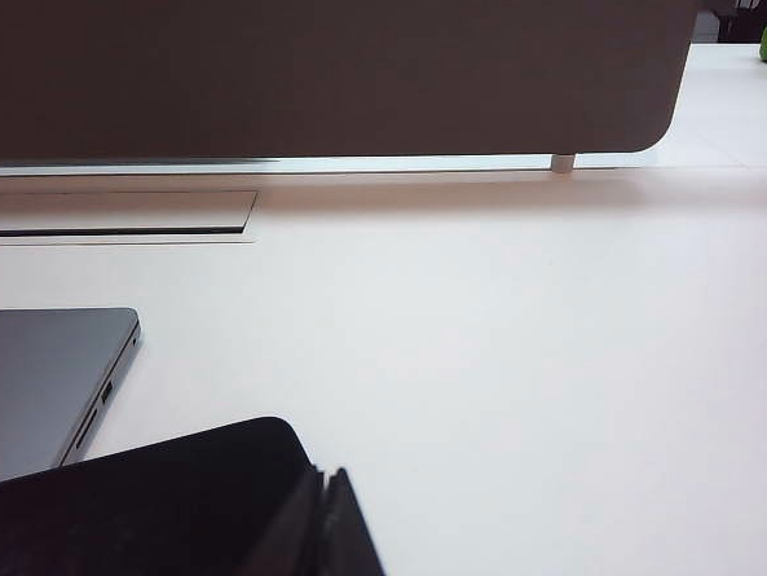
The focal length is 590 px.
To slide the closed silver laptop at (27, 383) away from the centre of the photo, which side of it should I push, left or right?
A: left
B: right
B
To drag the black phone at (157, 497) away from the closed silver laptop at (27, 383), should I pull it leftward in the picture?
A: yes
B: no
B
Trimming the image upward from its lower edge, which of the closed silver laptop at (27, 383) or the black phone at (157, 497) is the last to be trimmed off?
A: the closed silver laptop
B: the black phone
A
